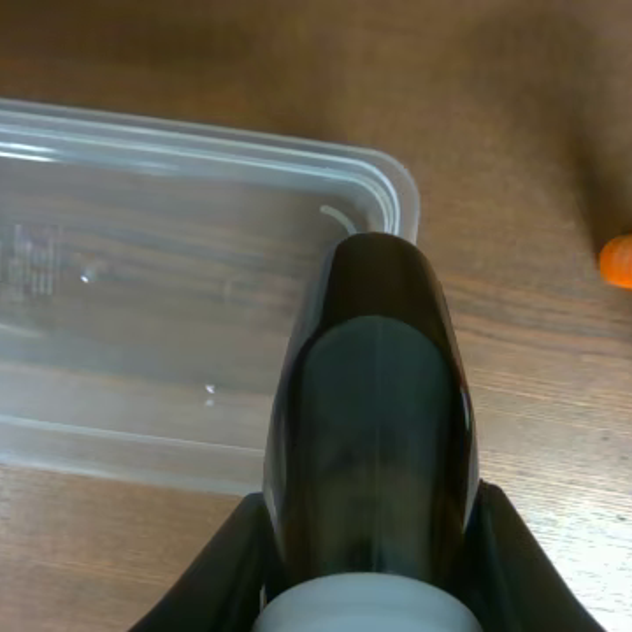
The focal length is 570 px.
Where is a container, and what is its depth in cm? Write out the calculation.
Pixel: (53, 257)
Edges: (59, 470), (106, 115)
Span in the image = √((106 - 59)² + (470 - 115)²) = 358 px
Actual span ≈ 19.7 cm
Depth = focal length × actual span / span in the image = 570 × 19.7 / 358 = 31.4 cm
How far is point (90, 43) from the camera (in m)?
0.291
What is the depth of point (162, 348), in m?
0.309
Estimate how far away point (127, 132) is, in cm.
29.6
